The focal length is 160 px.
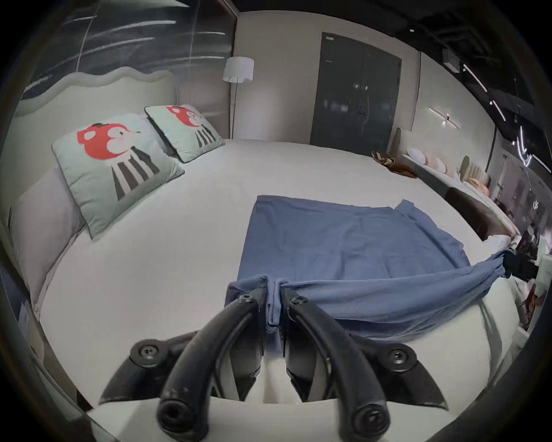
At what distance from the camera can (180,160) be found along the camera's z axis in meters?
0.675

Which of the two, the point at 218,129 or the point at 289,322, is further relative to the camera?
the point at 218,129

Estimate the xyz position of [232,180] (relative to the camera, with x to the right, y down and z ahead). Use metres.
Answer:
(-0.146, -0.134, 0.523)

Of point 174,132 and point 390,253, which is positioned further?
point 174,132

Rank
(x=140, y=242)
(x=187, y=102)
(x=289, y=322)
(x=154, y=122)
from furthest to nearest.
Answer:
1. (x=187, y=102)
2. (x=154, y=122)
3. (x=140, y=242)
4. (x=289, y=322)

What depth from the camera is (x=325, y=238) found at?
324mm

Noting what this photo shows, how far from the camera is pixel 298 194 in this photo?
469 millimetres

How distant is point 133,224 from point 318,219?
0.469 metres

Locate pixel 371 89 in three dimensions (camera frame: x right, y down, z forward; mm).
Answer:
(1556, -2136, 1795)

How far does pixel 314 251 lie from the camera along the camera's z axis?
29.3 centimetres

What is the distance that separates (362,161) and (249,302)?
1.105m

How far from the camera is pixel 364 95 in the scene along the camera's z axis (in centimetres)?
188.9

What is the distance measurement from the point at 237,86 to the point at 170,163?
2442mm

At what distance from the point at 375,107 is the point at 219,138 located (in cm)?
265.9

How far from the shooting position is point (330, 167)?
28.02 inches

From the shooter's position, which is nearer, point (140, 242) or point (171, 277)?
point (171, 277)

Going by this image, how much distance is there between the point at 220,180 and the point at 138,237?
316 mm

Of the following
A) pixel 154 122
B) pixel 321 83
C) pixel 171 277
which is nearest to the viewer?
pixel 171 277

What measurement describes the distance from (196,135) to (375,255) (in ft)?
3.001

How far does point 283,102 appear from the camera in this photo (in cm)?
213.4

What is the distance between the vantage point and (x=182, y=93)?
1069 millimetres

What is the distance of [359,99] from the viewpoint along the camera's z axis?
1957 mm

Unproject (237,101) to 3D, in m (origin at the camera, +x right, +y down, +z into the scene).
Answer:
(-0.635, -1.925, 2.137)
